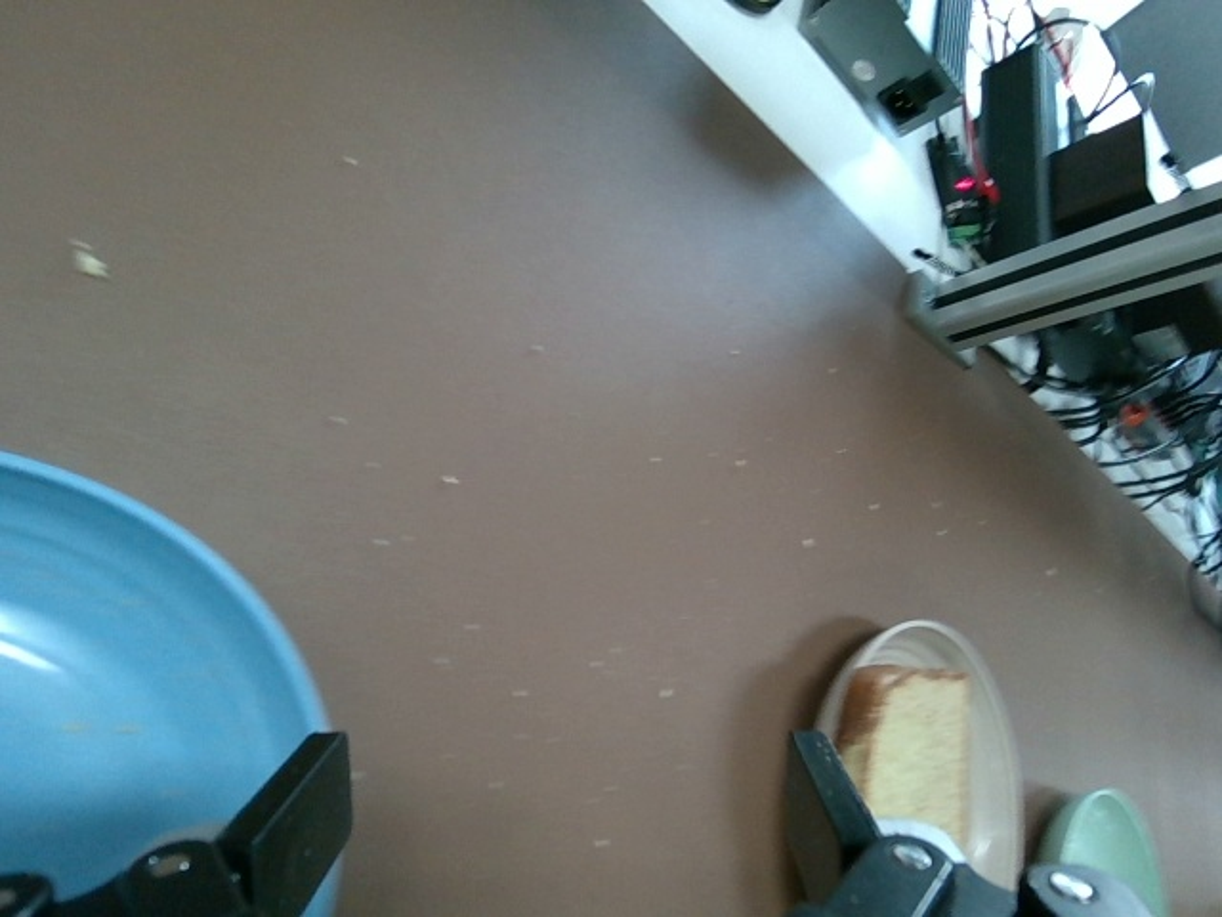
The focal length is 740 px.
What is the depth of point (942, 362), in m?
0.537
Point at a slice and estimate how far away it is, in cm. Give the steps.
Position in the image: (902, 736)
Endpoints: (903, 667), (903, 818)
Apparent size = 818 - 667 = 151 px
Real size ~ 7.0 cm
Distance = focal length * real size / apparent size = 740 * 7.0 / 151 = 34.3 cm
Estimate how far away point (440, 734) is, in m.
0.250
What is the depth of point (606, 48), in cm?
36.0
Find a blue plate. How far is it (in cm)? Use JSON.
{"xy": [159, 692], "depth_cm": 19.1}
